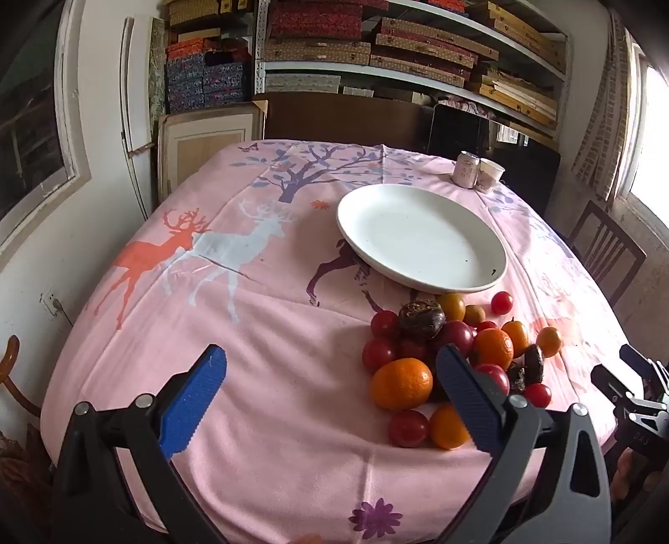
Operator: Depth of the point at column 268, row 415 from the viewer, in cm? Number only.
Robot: 17
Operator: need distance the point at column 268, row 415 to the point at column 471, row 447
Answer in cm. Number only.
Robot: 17
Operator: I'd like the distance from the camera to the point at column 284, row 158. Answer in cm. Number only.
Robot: 59
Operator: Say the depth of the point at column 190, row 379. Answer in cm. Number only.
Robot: 8
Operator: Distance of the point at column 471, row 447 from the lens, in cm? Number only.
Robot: 15
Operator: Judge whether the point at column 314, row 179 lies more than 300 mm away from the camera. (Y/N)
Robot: Y
